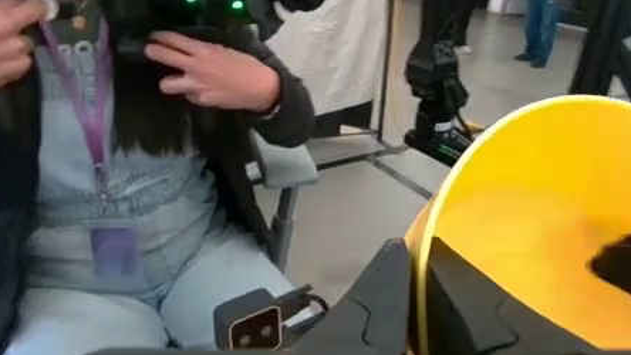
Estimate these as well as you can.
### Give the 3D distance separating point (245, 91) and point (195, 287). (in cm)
Approximately 32.4 cm.

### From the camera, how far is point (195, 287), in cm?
Approximately 71.9 cm.

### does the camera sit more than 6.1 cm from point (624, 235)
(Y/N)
Y.

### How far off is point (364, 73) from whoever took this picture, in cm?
Approximately 265.9 cm.

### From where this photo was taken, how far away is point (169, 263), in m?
Approximately 0.712 m.

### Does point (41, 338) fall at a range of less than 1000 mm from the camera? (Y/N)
Y.

